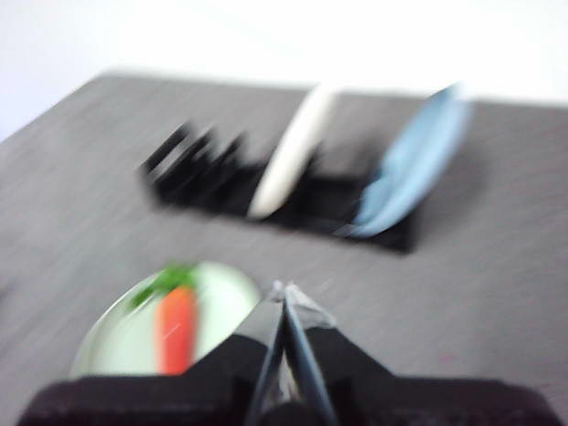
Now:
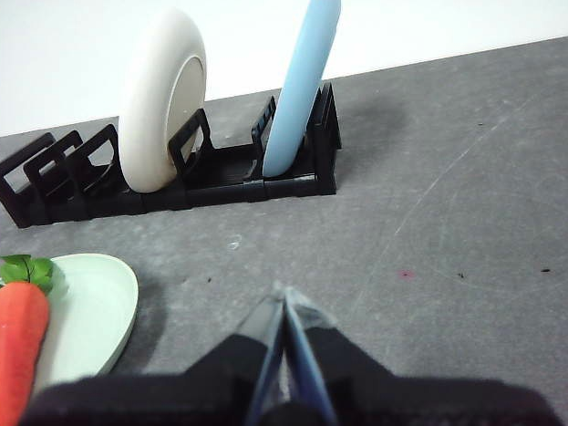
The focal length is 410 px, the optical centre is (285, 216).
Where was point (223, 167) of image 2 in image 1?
[320, 196]
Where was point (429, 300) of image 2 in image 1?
hidden
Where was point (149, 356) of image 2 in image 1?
hidden
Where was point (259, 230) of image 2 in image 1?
[347, 274]
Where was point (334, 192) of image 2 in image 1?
[414, 250]
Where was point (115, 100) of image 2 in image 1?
[224, 71]
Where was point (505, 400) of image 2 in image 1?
on the gripper
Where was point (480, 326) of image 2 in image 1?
hidden
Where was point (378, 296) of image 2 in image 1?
[431, 369]
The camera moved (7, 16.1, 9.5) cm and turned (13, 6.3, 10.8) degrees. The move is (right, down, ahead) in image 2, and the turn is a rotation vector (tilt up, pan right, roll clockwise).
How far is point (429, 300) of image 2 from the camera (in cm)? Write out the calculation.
Same point in image 1: hidden, so can't triangulate
Estimated depth ≈ 27.7 cm
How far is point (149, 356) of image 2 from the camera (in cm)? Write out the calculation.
Same point in image 1: hidden, so can't triangulate
Estimated depth ≈ 29.3 cm
